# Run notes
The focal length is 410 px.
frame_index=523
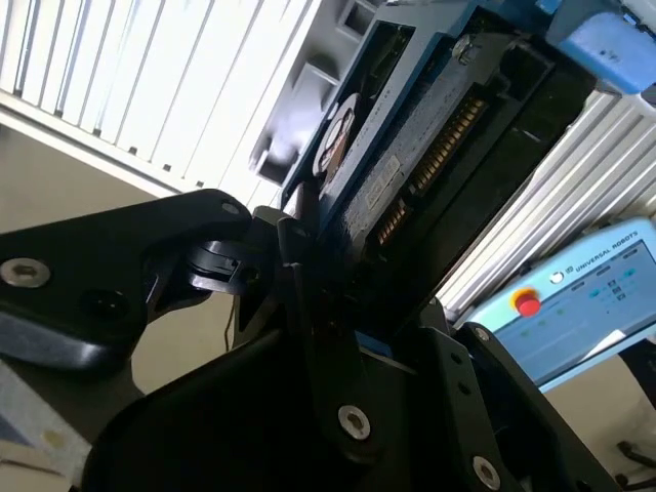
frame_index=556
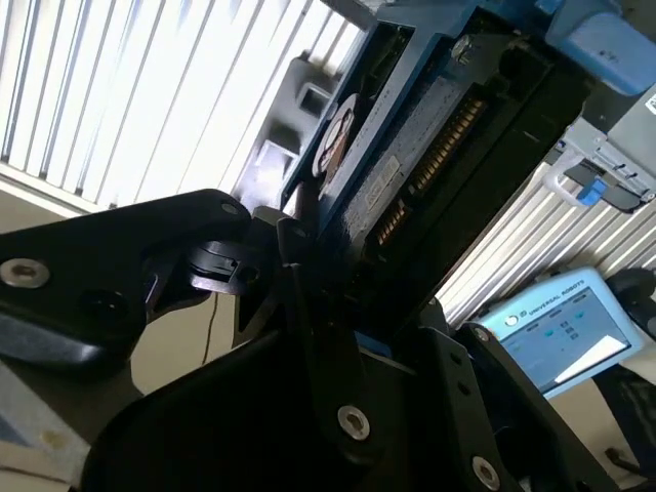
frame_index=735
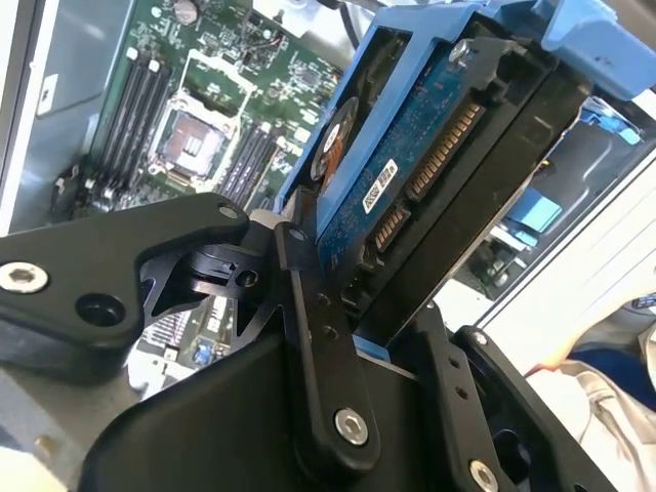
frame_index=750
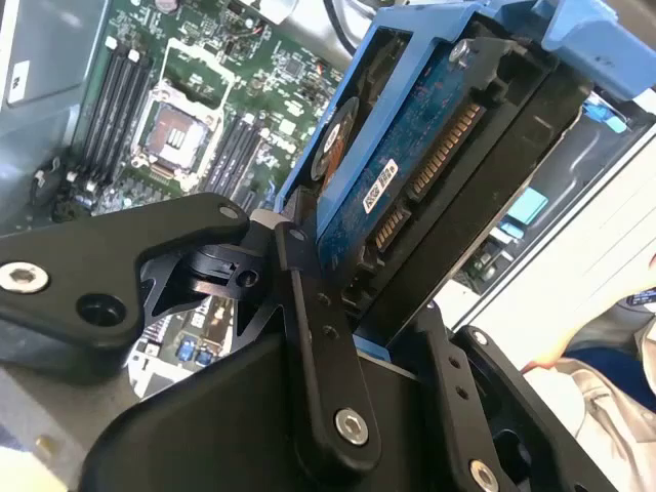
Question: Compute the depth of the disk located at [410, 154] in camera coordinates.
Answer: 4.1 inches

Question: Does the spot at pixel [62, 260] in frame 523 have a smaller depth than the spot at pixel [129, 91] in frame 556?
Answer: yes

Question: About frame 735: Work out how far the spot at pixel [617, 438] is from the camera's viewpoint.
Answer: 30.6 inches

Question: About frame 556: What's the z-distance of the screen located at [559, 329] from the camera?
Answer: 22.5 inches

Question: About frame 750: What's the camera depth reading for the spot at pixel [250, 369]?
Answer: 3.0 inches

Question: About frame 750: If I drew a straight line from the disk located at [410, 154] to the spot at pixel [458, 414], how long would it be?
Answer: 2.4 inches

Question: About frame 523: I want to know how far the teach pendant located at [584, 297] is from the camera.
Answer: 21.3 inches

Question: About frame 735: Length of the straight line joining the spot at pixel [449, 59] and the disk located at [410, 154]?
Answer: 1.0 inches

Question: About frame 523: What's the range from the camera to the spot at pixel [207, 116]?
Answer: 17.3 inches

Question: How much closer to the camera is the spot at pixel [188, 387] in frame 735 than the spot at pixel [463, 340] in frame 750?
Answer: 2.0 inches

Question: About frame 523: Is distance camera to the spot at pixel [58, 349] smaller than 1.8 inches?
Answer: no

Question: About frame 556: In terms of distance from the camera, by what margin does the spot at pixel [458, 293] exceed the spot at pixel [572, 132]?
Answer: 11.3 inches

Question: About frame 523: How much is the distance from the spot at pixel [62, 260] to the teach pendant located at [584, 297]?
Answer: 24.3 inches

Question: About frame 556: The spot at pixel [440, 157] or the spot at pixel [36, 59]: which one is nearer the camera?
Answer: the spot at pixel [440, 157]

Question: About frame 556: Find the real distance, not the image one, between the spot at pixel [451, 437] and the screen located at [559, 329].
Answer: 23.3 inches

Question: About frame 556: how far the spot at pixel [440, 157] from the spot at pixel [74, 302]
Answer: 3.2 inches

